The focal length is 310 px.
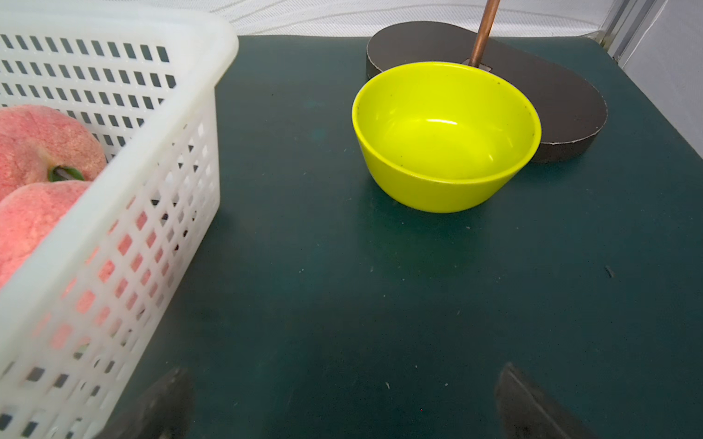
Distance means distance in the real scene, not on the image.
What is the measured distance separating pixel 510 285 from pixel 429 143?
0.115 metres

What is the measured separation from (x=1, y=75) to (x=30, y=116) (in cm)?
7.1

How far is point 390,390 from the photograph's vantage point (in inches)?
6.32

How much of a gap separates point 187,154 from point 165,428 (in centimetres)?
10.7

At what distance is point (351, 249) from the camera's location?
0.207 meters

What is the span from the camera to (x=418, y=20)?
0.346m

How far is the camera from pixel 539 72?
0.986 feet

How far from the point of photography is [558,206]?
0.766 ft

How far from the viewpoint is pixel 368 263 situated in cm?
20.2

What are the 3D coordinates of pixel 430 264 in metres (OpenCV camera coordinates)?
(0.050, 0.027, 0.202)

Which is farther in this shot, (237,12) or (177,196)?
(237,12)

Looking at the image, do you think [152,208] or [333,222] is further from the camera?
[333,222]

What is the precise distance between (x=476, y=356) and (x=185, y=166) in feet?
0.573

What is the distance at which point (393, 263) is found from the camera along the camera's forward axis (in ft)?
0.663

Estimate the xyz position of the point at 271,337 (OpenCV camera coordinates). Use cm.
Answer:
(-4.4, 6.1, 17.3)

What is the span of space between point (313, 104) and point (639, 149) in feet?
0.930

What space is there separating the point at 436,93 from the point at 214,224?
0.192 metres

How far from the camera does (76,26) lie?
17.5cm

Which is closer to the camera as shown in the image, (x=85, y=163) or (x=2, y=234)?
(x=2, y=234)

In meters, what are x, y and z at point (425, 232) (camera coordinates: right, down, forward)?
(0.050, 0.008, 0.217)

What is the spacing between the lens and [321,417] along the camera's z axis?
15.2 cm

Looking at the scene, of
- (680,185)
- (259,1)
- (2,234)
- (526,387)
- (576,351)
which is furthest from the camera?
(259,1)

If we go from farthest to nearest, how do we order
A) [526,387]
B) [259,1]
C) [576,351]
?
[259,1] > [576,351] > [526,387]
